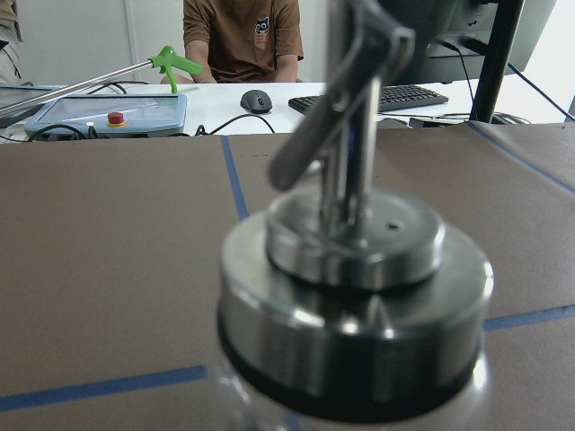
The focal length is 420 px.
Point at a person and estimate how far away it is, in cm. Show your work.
Pixel: (240, 40)
Edges: (183, 41), (301, 41)
Span in pixels = 301 - 183 = 118 px
True span ≈ 45.6 cm
Distance from the camera = focal length * true span / span in pixels = 420 * 45.6 / 118 = 162.3 cm
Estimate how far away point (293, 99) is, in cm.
108.1
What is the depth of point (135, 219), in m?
0.401
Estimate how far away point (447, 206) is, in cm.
45.7
